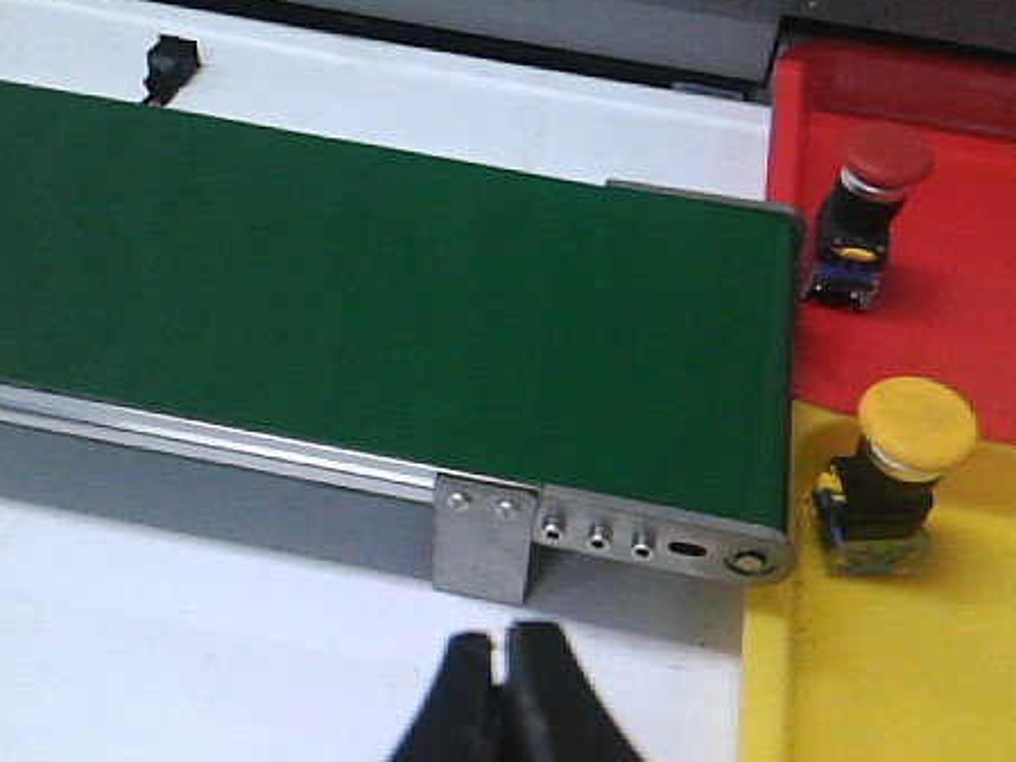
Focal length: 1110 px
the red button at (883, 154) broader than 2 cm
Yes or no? Yes
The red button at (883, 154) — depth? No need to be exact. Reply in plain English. The red button at (883, 154) lies at roughly 45 cm from the camera.
